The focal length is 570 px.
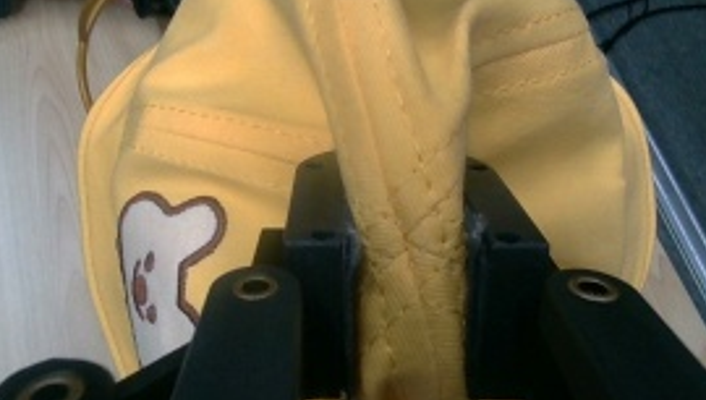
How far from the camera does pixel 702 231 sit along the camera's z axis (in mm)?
1271

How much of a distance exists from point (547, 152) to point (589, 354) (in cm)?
9.6

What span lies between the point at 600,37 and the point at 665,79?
0.191 m

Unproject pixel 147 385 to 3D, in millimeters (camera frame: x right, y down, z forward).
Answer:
(-24, 22, 67)

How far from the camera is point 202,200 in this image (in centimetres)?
12.3

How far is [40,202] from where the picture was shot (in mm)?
415

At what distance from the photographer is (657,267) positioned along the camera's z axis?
0.501 meters

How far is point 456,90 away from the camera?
0.308 ft

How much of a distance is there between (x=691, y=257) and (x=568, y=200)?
1.274 meters

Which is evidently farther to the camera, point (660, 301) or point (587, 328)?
point (660, 301)

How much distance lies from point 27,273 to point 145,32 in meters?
0.220

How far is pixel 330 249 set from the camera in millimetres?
79

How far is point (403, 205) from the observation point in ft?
0.289

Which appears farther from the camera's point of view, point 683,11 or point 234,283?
point 683,11

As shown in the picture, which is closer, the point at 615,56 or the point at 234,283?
the point at 234,283

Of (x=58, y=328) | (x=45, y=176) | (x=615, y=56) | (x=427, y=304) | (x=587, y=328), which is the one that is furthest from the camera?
(x=615, y=56)

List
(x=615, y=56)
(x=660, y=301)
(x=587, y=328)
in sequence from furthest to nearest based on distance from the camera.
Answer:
1. (x=615, y=56)
2. (x=660, y=301)
3. (x=587, y=328)

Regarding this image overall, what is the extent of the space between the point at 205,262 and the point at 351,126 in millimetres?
48

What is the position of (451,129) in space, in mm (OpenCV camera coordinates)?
(15, -11, 91)

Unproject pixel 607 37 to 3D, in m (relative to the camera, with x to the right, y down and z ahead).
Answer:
(0.641, -0.410, 1.434)

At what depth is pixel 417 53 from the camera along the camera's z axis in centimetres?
9.1

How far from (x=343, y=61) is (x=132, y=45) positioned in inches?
17.32

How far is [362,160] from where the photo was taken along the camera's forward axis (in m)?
0.088
